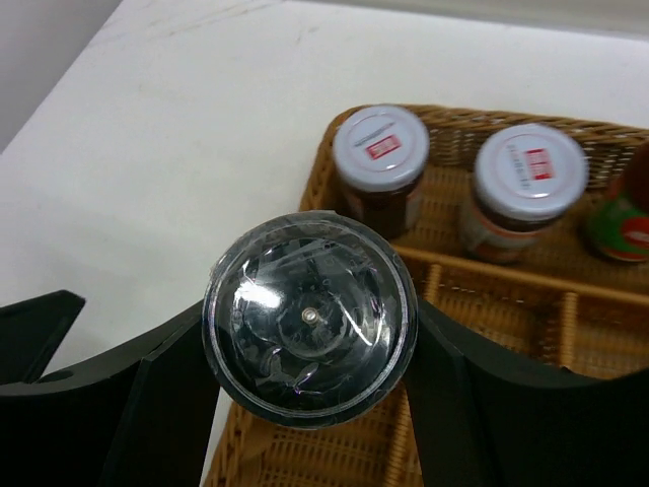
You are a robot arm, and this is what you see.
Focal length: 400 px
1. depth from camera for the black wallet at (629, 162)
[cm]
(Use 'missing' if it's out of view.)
missing
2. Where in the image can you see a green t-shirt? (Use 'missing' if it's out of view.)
missing
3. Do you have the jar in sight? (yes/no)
Yes.
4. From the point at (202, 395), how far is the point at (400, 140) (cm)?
20.0 centimetres.
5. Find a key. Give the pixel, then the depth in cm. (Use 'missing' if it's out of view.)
missing
